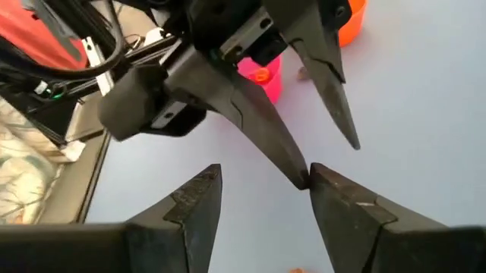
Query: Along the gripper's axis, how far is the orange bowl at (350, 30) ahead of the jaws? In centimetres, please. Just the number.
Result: 26.8
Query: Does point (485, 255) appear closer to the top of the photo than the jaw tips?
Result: no
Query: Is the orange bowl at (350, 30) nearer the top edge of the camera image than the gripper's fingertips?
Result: yes
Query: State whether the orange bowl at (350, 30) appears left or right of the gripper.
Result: right
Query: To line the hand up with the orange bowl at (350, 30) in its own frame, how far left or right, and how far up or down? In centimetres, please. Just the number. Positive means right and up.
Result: 14.0, 7.3
